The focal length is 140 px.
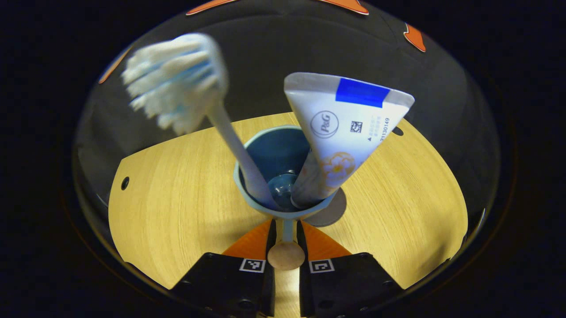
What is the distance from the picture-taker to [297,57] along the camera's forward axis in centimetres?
17.3

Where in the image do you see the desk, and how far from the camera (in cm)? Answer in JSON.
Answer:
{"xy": [177, 194], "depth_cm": 25.8}

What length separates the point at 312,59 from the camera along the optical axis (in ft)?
0.592

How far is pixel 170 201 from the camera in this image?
0.249 metres

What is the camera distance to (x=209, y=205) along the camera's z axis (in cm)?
24.3

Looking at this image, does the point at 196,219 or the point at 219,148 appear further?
the point at 219,148

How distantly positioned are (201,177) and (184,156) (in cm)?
9.9

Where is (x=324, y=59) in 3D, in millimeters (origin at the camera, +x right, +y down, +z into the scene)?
(74, -213, 181)

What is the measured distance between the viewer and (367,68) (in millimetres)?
211

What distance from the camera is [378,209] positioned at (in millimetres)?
193

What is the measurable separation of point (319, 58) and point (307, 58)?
0.024m

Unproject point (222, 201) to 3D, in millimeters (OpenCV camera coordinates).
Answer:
(-118, 85, 247)

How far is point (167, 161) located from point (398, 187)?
0.568 m

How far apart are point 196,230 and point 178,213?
0.071 meters

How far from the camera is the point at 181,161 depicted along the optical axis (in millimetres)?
301

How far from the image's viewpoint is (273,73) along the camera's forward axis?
0.649 feet

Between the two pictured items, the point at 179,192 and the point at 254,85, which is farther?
the point at 179,192
